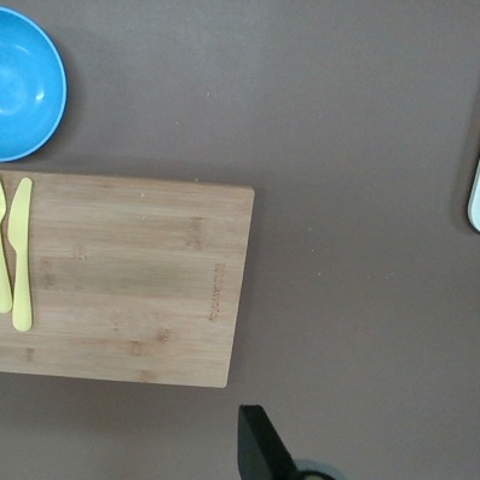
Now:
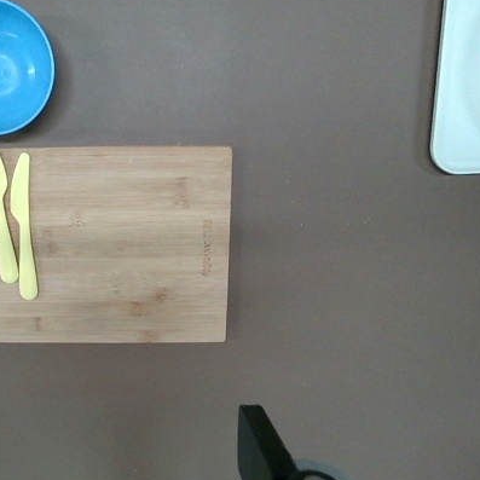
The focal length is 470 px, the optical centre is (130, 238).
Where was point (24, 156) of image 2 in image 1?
[26, 181]
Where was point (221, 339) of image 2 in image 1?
[222, 384]
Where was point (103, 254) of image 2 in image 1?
[104, 290]
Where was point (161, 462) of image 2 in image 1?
out of view
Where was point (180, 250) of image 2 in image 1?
[188, 293]
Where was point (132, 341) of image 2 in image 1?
[128, 380]
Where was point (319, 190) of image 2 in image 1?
[343, 240]
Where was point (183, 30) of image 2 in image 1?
[213, 56]
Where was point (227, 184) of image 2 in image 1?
[245, 228]
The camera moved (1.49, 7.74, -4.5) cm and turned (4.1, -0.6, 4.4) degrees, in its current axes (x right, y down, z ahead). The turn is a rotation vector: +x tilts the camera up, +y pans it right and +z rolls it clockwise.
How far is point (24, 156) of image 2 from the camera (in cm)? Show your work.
Same point in image 1: (26, 181)
Lens distortion: small
With the camera's turn undone = (26, 181) rotated by (-4.1, 0.6, -4.4) degrees = (29, 223)
Shift in y = 223 - 156 = 67 px
Pixels from centre = 223 - 238 = -15 px
Depth = (focal length × move down - pixels from centre × move ahead) / shift = (470 × 7.74 - (-15) × (-4.5)) / 67 = (3637.8 - 67.5) / 67 = 3570.3 / 67 = 53.3 cm
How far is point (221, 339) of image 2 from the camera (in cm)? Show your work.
Same point in image 1: (222, 384)
Lens distortion: small
With the camera's turn undone = (222, 384) rotated by (-4.1, 0.6, -4.4) degrees = (242, 414)
Shift in y = 414 - 339 = 75 px
Pixels from centre = 414 - 238 = 176 px
Depth = (focal length × move down - pixels from centre × move ahead) / shift = (470 × 7.74 - 176 × (-4.5)) / 75 = (3637.8 - (-792)) / 75 = 4429.8 / 75 = 59.1 cm
